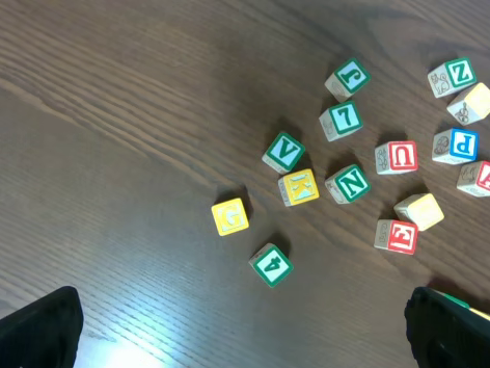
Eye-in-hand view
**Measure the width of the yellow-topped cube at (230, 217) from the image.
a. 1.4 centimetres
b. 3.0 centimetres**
b. 3.0 centimetres

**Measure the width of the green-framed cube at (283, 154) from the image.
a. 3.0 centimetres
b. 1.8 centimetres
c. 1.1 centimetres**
a. 3.0 centimetres

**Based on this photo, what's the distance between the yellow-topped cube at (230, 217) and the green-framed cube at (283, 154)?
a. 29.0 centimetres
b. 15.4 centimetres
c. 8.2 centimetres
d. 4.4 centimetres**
c. 8.2 centimetres

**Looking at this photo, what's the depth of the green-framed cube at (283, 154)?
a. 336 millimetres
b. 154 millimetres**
a. 336 millimetres

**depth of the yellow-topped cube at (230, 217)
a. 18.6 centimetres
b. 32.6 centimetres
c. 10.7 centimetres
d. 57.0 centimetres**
b. 32.6 centimetres

